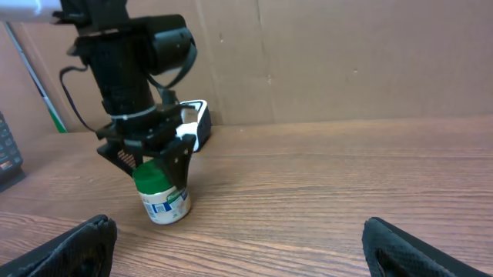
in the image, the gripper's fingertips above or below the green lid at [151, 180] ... Below.
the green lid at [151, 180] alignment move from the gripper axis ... Left 5 inches / down 5 inches.
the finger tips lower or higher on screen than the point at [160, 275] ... Higher.
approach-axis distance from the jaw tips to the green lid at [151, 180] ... 8 inches.
